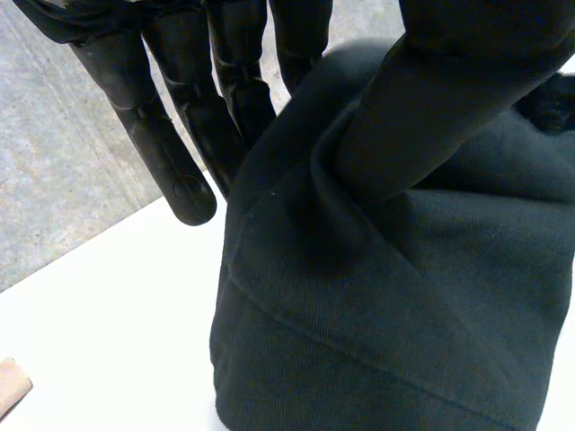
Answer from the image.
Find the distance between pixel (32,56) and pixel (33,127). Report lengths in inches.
approx 4.3 inches
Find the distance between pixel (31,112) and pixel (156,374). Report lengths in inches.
approx 20.3 inches
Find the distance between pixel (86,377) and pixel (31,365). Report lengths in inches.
approx 3.3 inches
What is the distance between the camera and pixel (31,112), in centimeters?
Looks like 54.4 centimeters.
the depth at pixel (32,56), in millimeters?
536 millimeters from the camera.
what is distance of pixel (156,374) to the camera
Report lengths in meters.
It's about 0.234 meters away.
